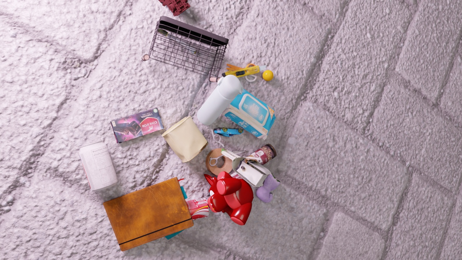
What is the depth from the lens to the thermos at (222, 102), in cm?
104.5
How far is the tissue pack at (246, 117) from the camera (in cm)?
115.6
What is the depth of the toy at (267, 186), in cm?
120.3
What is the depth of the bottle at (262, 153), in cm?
118.0
